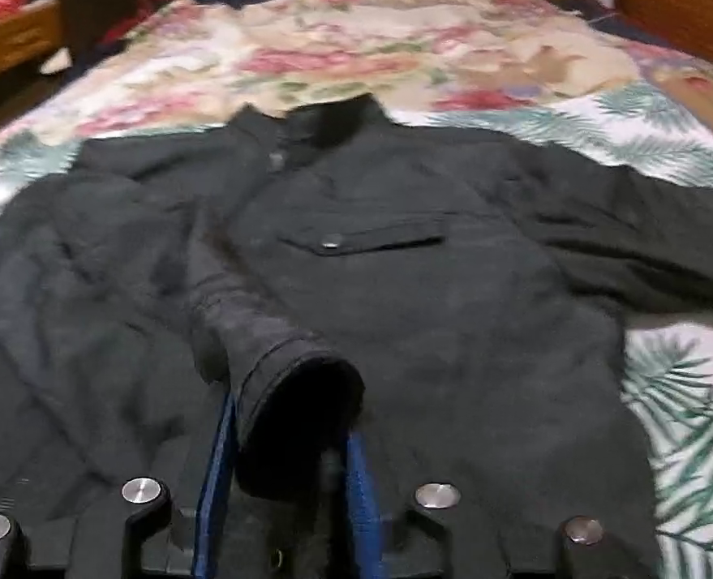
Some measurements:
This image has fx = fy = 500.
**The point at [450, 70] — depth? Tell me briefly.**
28.0 inches.

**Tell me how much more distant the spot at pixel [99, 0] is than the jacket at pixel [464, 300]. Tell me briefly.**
Estimated 34.0 inches.

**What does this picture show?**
A dark jacket is spread out on a bed with floral and leaf-patterned covers, with one of its sleeves held up near a gripper.

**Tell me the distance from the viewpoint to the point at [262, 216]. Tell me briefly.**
The camera is 14.3 inches from the point at [262, 216].

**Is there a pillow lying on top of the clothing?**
No, there is no pillow on top of the clothing.

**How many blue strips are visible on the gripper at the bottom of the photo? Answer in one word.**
Two

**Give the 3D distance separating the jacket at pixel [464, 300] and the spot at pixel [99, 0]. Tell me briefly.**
That's roughly 56.4 inches.

